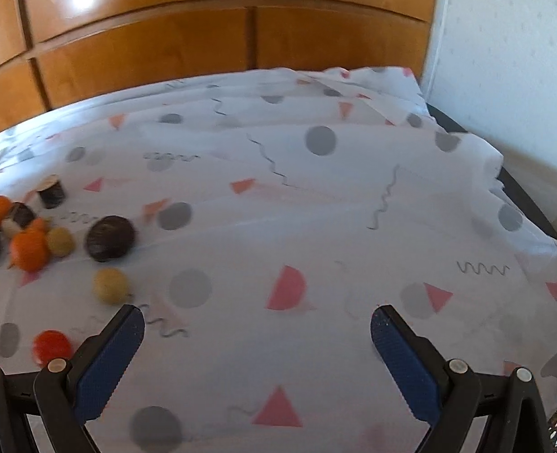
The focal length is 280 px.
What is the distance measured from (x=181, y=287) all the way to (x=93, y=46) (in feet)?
1.394

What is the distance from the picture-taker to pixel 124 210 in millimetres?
229

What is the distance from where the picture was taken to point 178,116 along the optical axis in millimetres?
315

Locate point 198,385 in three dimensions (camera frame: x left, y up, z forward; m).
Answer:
(0.044, -0.092, 0.134)

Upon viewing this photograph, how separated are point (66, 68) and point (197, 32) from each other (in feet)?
0.776

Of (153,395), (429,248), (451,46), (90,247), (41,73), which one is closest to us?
(153,395)

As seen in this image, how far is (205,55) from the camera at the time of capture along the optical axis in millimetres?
383

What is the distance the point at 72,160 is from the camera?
275mm

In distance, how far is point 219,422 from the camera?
121mm

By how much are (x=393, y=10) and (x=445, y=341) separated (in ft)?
1.785

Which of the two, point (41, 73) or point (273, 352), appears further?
point (41, 73)

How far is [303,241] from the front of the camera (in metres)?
0.213

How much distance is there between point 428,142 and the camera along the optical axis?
240 mm

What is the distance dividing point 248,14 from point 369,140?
30.6 cm

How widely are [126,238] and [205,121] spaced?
0.639 feet

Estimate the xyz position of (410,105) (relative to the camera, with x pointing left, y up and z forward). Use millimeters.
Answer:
(-221, 197, 387)

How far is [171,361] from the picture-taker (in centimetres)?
14.3

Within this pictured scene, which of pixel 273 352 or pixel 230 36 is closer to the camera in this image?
pixel 273 352

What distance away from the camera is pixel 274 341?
6.22 inches

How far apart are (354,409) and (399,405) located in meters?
0.029

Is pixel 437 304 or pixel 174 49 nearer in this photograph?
pixel 437 304

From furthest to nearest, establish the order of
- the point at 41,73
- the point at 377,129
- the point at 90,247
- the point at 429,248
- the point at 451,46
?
the point at 451,46 → the point at 41,73 → the point at 377,129 → the point at 429,248 → the point at 90,247

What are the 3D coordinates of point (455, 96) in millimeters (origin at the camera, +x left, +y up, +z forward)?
(-370, 263, 437)
